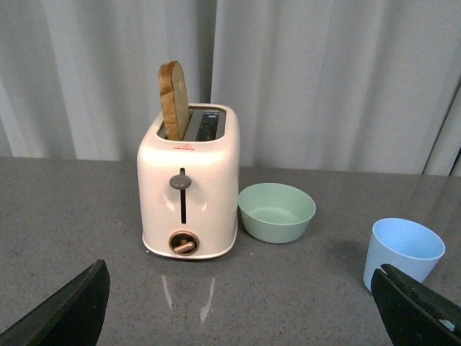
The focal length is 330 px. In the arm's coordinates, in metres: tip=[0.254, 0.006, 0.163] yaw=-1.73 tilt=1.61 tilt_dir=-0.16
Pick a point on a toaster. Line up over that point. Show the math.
Toaster: pixel (189, 191)
Where the gripper would land: below the image
Error right in the image ≈ -0.028 m
Error up in the image ≈ 0.268 m
Image right, in the arm's axes = (cos(yaw), sin(yaw)) = (cos(-1.73), sin(-1.73)) = (-0.159, -0.987)
Image up, in the arm's axes = (-sin(yaw), cos(yaw)) = (0.987, -0.159)
Move = error right * image right + error up * image up = -0.028 * (-0.159, -0.987) + 0.268 * (0.987, -0.159) = (0.269, -0.015) m
New position = tip + move = (0.254, 0.006) + (0.269, -0.015) = (0.523, -0.009) m
Length of the move = sqrt(0.269^2 + (-0.015)^2) = 0.269 m
Lined up before moving (within 0.02 m)? 0.269 >= 0.02, so no
